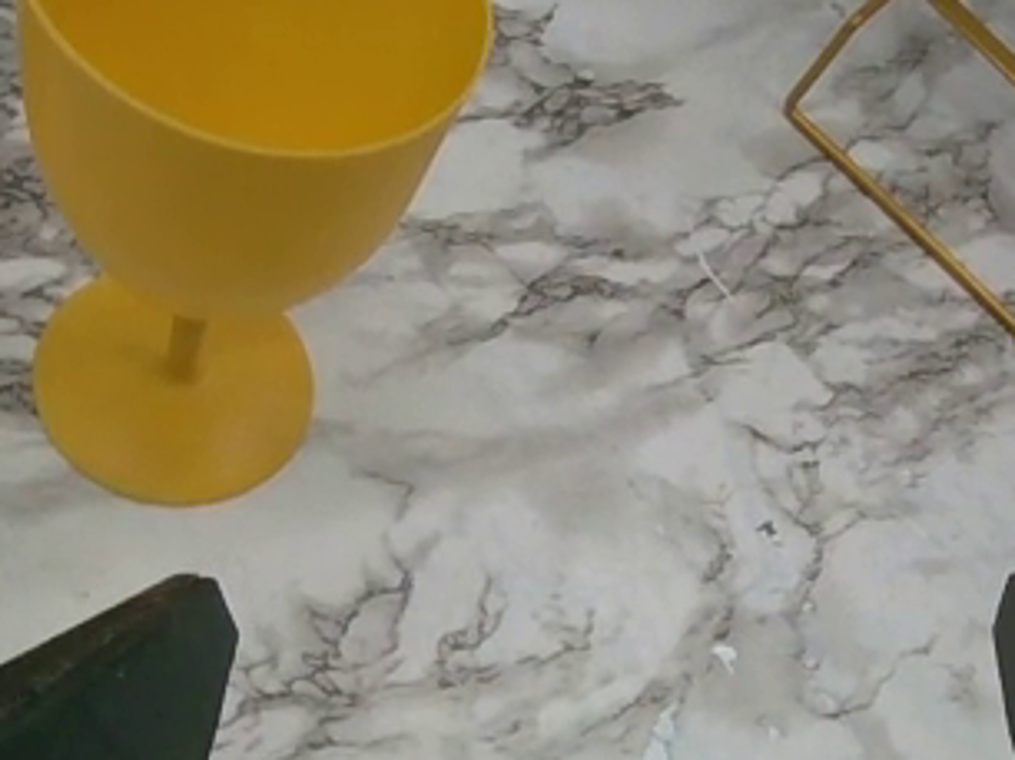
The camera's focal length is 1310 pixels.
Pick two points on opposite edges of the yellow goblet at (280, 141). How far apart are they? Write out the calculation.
Real size ≈ 7.6 cm
Endpoints: (38, 155), (442, 133)
Size in pixels = √((442 - 38)² + (155 - 133)²) = 405 px
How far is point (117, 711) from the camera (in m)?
0.119
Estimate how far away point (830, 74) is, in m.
0.529
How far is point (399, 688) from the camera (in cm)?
35.7
